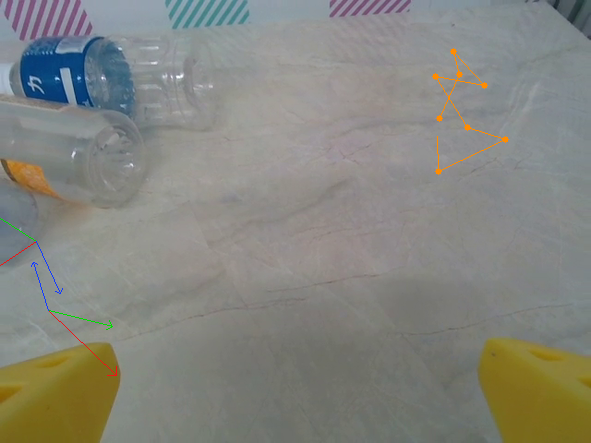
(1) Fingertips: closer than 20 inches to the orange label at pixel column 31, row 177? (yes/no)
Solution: yes
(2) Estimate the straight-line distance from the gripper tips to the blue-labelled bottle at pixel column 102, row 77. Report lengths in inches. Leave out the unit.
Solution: 9.5
